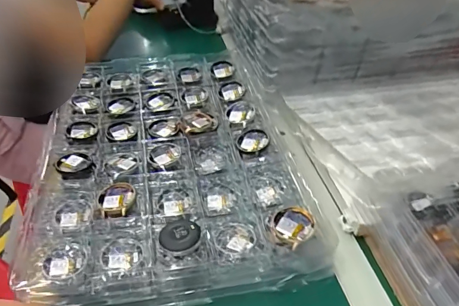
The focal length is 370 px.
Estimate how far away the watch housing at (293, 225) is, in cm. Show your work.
Opposite edges: (271, 225), (314, 225)
Real size ≈ 4.4 cm
Size in the image = 314 - 271 = 43 px
Distance = focal length * real size / size in the image = 370 * 4.4 / 43 = 37.9 cm
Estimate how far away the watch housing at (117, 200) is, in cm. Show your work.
Opposite edges: (98, 199), (135, 199)
Real size ≈ 4.2 cm
Size in the image = 135 - 98 = 37 px
Distance = focal length * real size / size in the image = 370 * 4.2 / 37 = 42.0 cm
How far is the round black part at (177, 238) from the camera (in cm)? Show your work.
Opposite edges: (158, 236), (200, 236)
Real size ≈ 4.3 cm
Size in the image = 200 - 158 = 42 px
Distance = focal length * real size / size in the image = 370 * 4.3 / 42 = 37.9 cm
